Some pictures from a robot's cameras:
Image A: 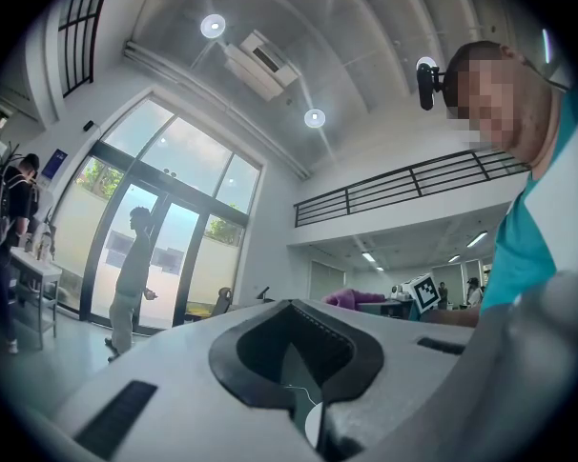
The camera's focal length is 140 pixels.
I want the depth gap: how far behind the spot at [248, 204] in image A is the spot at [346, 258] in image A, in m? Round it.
Depth difference is 2.3 m.
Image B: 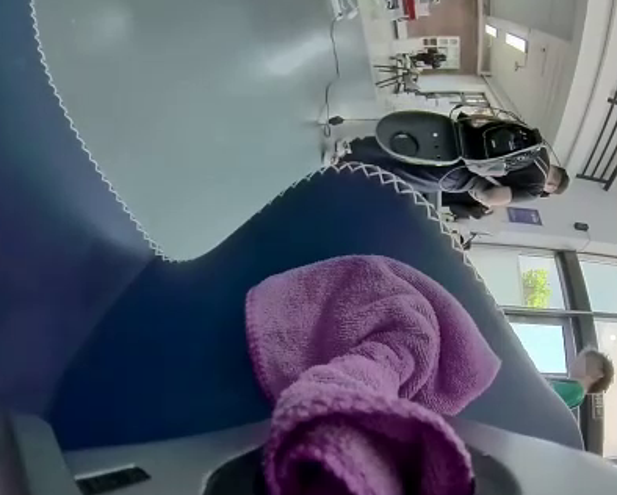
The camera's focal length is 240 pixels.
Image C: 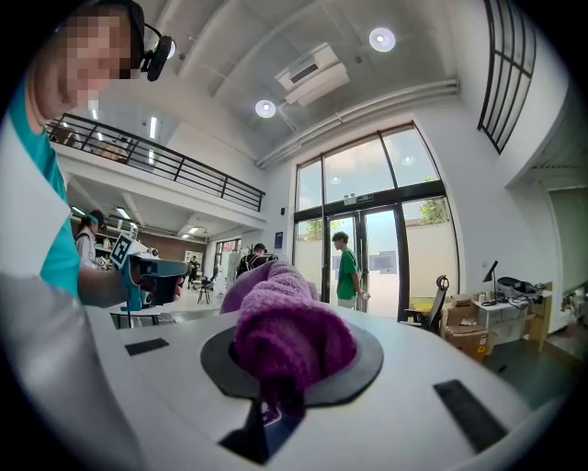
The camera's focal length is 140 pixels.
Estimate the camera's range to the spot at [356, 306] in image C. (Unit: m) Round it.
That's 2.5 m.
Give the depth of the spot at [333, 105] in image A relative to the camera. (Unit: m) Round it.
About 3.2 m.
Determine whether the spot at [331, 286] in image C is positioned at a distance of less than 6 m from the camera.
yes
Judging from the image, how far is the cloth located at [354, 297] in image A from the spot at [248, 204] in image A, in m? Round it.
Roughly 3.6 m.
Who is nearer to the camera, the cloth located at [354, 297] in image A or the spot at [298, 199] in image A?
That's the cloth located at [354, 297] in image A.
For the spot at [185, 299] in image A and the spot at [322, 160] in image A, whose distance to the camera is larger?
The farther one is the spot at [322, 160] in image A.
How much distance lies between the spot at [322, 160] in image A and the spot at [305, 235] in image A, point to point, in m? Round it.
I'd say 2.7 m.
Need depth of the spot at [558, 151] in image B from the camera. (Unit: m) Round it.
2.0 m, roughly.
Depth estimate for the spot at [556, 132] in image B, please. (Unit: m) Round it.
1.9 m from the camera.
